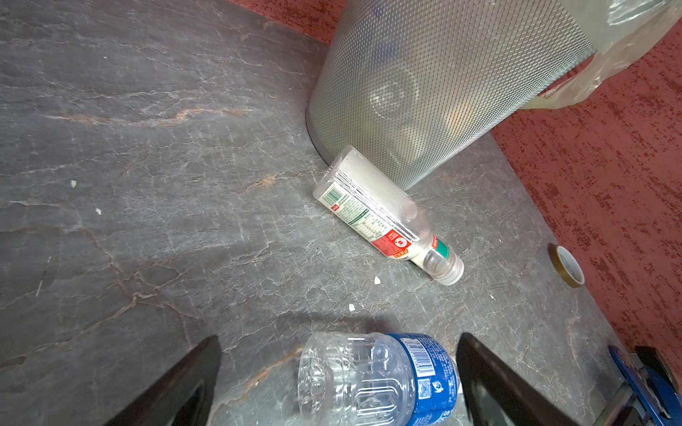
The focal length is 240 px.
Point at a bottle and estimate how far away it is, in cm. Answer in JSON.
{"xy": [353, 190], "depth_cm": 25.2}
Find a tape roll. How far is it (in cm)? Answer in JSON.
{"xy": [564, 262], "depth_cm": 55.4}
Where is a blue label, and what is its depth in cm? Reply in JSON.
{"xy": [429, 358], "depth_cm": 19.5}
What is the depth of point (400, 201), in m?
0.278
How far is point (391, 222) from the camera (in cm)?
26.0
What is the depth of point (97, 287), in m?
0.168
